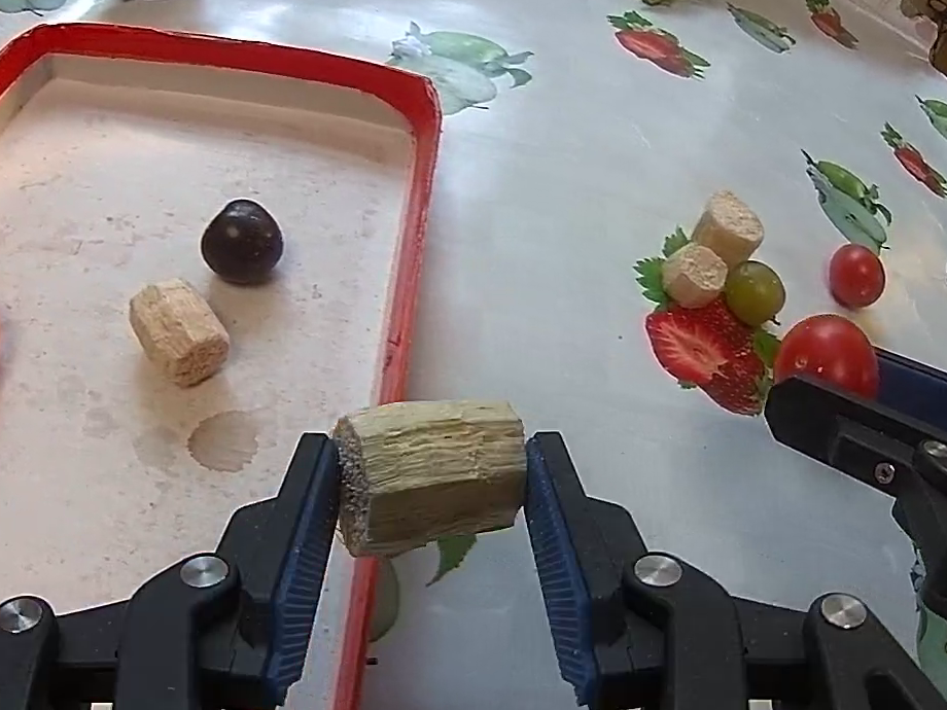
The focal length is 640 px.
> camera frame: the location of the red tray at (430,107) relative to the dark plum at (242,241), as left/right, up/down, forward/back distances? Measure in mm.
61 to the right, 59 up, 55 forward
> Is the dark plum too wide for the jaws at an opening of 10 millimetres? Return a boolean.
True
